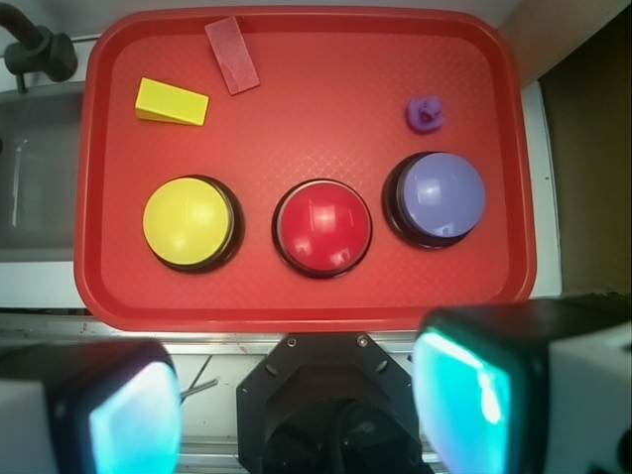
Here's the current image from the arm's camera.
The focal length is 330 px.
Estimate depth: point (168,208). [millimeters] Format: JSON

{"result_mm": 258}

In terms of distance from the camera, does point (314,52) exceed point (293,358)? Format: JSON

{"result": true}

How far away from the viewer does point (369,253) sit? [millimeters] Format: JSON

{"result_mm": 296}

